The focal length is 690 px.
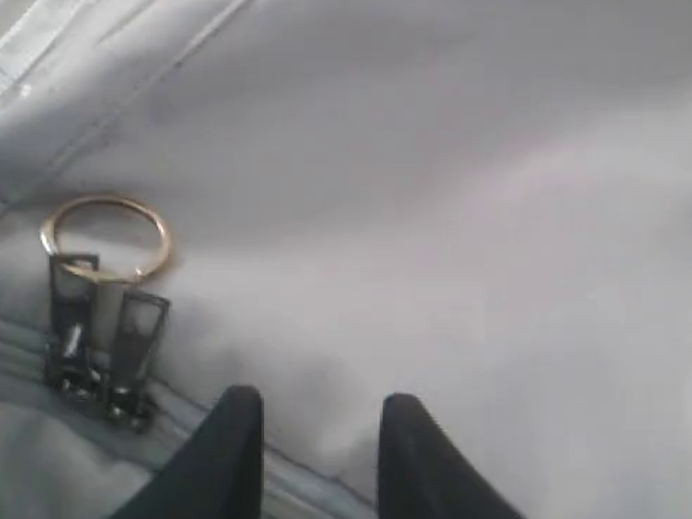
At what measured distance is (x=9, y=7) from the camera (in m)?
0.36

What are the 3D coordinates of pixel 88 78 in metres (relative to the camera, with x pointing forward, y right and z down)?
(0.183, -0.068, -0.048)

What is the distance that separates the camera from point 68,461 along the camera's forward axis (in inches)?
6.65

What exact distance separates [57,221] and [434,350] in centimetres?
11.6

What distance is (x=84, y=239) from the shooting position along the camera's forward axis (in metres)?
0.20

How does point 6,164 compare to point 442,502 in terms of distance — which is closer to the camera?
point 442,502

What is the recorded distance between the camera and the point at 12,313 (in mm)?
172

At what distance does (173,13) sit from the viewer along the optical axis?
0.632 ft

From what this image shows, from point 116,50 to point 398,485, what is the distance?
0.14m

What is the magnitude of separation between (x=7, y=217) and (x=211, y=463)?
0.12 metres

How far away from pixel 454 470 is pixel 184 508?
0.04 m

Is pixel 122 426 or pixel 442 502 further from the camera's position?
pixel 122 426

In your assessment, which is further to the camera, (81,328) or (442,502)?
(81,328)

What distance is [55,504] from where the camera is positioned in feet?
0.54

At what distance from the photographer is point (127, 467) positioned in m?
0.17

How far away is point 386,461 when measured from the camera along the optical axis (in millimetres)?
110

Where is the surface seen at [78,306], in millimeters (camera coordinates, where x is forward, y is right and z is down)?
(179, -69, 12)

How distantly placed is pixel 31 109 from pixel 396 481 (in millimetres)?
133

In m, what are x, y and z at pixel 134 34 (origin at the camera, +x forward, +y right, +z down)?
(0.188, -0.057, -0.061)

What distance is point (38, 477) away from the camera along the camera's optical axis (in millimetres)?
166

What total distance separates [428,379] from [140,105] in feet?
0.38
